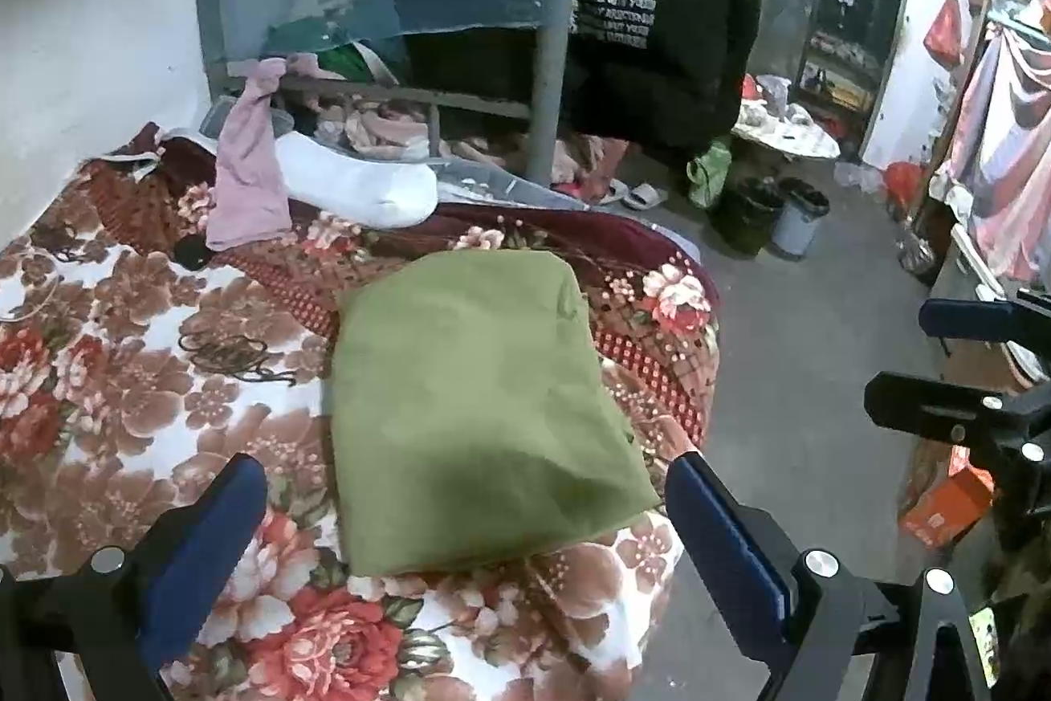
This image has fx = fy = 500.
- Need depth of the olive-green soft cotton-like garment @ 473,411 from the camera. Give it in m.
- about 0.513 m
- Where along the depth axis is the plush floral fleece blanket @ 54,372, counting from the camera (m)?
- about 0.592 m
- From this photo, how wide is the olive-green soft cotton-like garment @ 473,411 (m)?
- about 0.307 m
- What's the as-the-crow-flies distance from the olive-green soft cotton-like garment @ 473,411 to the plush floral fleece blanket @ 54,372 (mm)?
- about 675 mm
